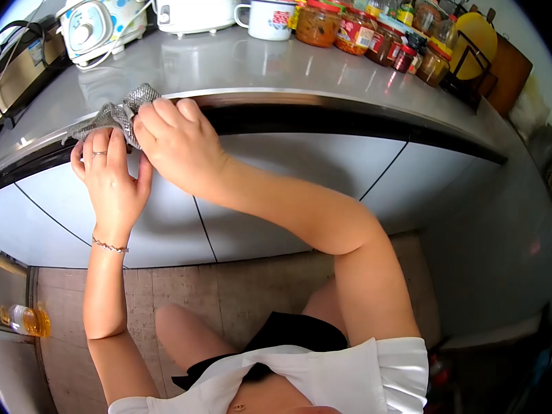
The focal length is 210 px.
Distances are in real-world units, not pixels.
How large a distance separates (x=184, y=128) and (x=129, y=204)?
101mm

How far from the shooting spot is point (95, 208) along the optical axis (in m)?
0.175

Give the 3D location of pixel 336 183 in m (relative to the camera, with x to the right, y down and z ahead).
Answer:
(0.117, -0.046, 0.401)

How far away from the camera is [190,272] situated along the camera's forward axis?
0.836 metres

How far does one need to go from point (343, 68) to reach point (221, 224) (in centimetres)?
61.7

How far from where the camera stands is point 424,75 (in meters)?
0.434

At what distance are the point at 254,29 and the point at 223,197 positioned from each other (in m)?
0.365

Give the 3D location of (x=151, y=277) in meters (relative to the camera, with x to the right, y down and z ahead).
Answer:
(-0.551, 0.312, 0.791)

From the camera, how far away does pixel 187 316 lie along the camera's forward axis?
0.512 meters

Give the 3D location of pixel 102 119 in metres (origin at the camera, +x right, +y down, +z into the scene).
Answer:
(-0.190, -0.100, 0.162)

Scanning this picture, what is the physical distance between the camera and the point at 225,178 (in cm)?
20.6

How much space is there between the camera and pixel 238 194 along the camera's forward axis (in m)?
0.215

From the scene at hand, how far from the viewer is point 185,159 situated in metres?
0.183

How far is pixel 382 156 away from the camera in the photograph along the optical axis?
1.357 feet

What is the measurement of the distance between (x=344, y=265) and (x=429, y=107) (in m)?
0.712

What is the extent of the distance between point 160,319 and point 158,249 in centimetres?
25.3

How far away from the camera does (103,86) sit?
0.298 metres

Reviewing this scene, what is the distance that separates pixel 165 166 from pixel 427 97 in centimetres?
78.2
